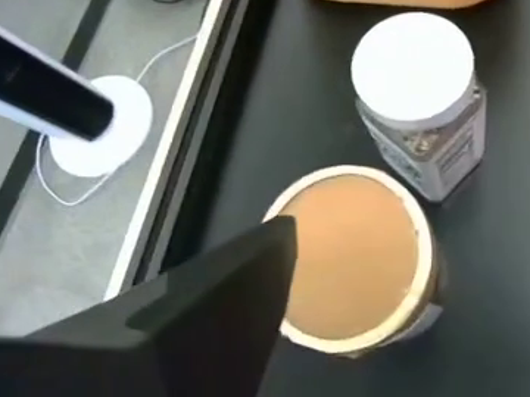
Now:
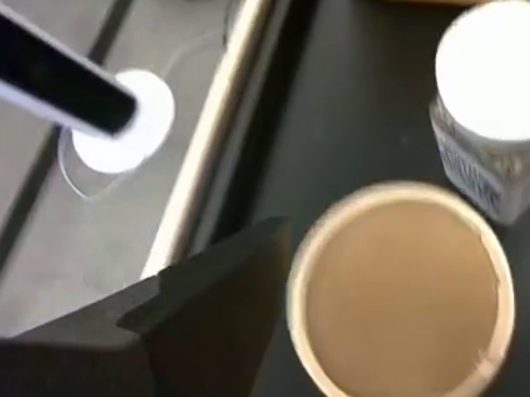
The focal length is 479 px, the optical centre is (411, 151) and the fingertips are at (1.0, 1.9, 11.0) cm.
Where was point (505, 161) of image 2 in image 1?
[415, 140]
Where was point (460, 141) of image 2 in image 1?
[379, 127]
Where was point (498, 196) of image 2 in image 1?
[417, 171]
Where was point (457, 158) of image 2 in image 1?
[383, 142]
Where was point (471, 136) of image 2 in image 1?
[385, 121]
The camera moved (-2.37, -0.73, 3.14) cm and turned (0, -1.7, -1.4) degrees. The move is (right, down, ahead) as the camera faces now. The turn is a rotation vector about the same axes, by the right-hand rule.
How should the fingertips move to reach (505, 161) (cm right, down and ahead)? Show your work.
In image 1: (415, 140)
Lens distortion: small
Corrected for the turn = (415, 140) rotated by (0, 1.7, 1.4) degrees = (429, 140)
Parallax in x = 429 - 505 = -76 px
Pixels from centre = 429 - 411 = 18 px
Depth = (focal length × move right - pixels from centre × move ahead) / parallax = (479 × (-2.37) - 18 × 3.14) / (-76) = (-1135.23 - 56.52) / (-76) = -1191.75 / (-76) = 15.7 cm
Right of the camera = (x - centre x) × depth / focal length = (505 - 411) × 15.7 / 479 = 3.1 cm
Down from the camera = (y - centre y) × depth / focal length = (161 - 151) × 15.7 / 479 = 0.3 cm
Offset = (right, down, depth) - fingertips = (3.1, 0.3, 15.7) - (1.0, 1.9, 11.0) = (2.1, -1.6, 4.7) cm
Between the fingers? no
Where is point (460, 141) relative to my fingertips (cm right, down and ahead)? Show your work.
In image 1: (379, 127)
Lens distortion: small
Corrected for the turn = (379, 127) rotated by (0, 1.7, 1.4) degrees = (394, 126)
Parallax in x = 394 - 460 = -66 px
Pixels from centre = 394 - 411 = -17 px
Depth = (focal length × move right - pixels from centre × move ahead) / parallax = (479 × (-2.37) - (-17) × 3.14) / (-66) = (-1135.23 - (-53.38)) / (-66) = -1081.85 / (-66) = 16.4 cm
Right of the camera = (x - centre x) × depth / focal length = (460 - 411) × 16.4 / 479 = 1.7 cm
Down from the camera = (y - centre y) × depth / focal length = (141 - 151) × 16.4 / 479 = -0.3 cm
Offset = (right, down, depth) - fingertips = (1.7, -0.3, 16.4) - (1.0, 1.9, 11.0) = (0.7, -2.2, 5.4) cm
Between the fingers? no
